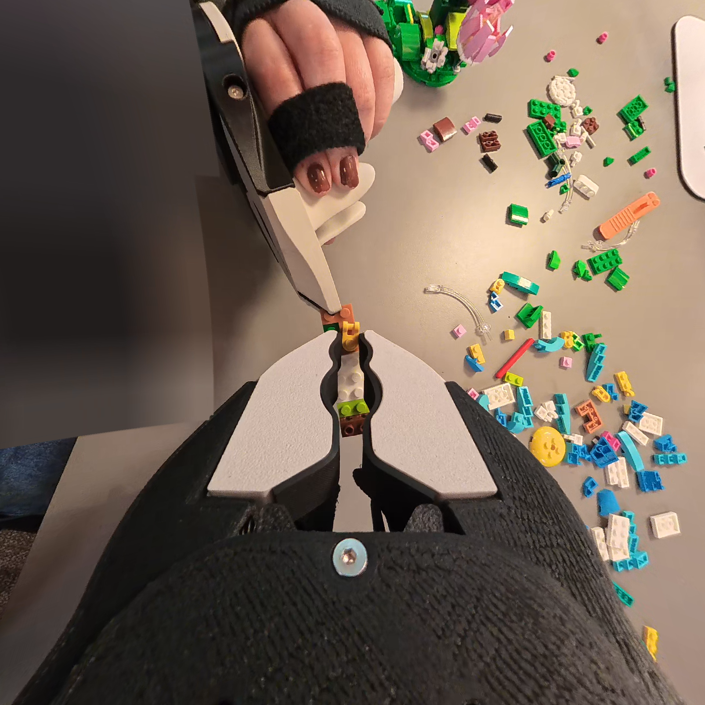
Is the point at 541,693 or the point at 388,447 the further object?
the point at 388,447

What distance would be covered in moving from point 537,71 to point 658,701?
431mm

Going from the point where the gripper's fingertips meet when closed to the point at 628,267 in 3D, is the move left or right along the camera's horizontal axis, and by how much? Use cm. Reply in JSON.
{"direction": "right", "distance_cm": 26.4}

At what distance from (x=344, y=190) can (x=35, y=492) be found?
375 mm

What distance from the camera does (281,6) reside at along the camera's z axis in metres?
0.121

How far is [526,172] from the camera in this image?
0.896ft

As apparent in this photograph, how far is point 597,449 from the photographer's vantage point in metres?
0.244

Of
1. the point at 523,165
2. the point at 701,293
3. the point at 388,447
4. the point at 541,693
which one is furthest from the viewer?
the point at 701,293

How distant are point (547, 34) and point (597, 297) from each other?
0.896 feet

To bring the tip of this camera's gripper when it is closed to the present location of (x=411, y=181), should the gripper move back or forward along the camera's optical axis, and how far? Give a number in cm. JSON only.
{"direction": "forward", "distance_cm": 10.6}

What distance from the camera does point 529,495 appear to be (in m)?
0.063

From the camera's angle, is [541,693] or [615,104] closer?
[541,693]

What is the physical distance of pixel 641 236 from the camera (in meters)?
0.290

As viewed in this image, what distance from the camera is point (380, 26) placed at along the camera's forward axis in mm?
139

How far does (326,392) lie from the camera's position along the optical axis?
0.307 ft

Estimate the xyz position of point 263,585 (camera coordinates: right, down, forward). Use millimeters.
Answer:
(-14, 36, 46)

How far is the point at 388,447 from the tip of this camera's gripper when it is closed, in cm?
7.8

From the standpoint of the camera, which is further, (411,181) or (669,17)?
(669,17)

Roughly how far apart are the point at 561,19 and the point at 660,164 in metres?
0.181

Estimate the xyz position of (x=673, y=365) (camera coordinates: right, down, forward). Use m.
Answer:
(0.303, 0.012, 0.279)

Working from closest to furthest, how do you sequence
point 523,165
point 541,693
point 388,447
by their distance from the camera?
point 541,693 < point 388,447 < point 523,165

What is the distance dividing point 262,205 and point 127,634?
130mm

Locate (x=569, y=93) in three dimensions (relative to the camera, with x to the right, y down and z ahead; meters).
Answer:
(0.212, -0.253, 0.289)

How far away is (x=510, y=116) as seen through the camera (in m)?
0.277

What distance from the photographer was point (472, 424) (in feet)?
0.259

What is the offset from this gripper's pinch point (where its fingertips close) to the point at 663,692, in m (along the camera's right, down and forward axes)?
(0.042, 0.056, -0.103)

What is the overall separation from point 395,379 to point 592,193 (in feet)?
1.061
